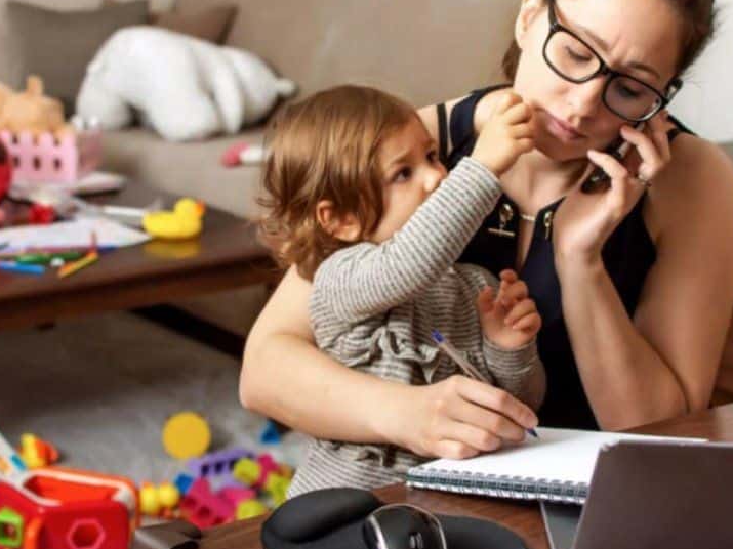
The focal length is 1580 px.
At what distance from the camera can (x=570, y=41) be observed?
148 centimetres

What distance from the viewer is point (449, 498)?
1.22m

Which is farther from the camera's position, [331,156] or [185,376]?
[185,376]

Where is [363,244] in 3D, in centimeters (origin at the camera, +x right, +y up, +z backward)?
(0, 3, -156)

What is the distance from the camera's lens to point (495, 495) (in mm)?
1218

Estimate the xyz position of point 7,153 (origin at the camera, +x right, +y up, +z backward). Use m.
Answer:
(-0.72, 0.25, -3.22)

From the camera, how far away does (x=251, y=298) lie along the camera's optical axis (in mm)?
3645

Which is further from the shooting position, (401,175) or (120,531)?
(120,531)

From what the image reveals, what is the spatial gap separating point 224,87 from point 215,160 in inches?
11.1

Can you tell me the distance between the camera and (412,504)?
3.93 feet

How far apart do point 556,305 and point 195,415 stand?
159 centimetres

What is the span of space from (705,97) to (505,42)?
0.51 m

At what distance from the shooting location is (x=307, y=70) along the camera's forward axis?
429cm

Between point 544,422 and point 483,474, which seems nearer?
point 483,474

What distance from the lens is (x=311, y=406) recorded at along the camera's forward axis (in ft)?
4.96

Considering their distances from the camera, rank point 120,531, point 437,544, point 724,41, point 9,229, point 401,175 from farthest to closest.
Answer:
point 724,41
point 9,229
point 120,531
point 401,175
point 437,544

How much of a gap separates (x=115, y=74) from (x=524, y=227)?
268 centimetres

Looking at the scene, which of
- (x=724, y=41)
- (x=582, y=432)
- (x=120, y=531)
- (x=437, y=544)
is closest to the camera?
(x=437, y=544)

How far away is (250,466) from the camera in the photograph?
2960 mm

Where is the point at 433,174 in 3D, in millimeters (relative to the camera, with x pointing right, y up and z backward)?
(68, 101, -1597)

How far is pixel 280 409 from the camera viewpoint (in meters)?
1.56

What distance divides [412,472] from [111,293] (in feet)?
5.80

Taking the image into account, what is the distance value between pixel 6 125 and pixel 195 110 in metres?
0.63
